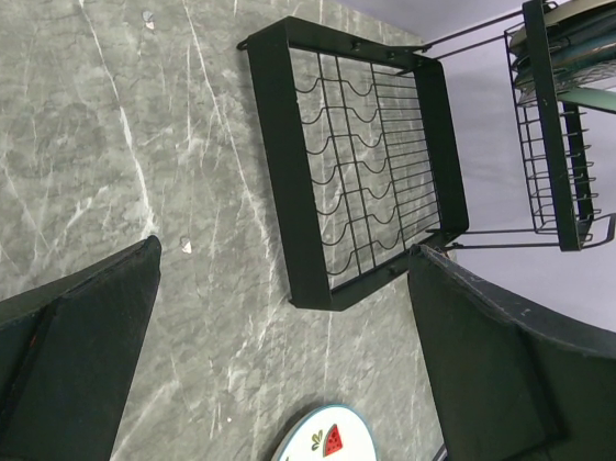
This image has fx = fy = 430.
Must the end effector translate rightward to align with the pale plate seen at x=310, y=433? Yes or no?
yes
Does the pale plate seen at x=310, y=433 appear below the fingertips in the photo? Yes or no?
Yes.
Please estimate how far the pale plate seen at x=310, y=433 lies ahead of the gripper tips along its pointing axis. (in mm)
Around 16 mm forward.
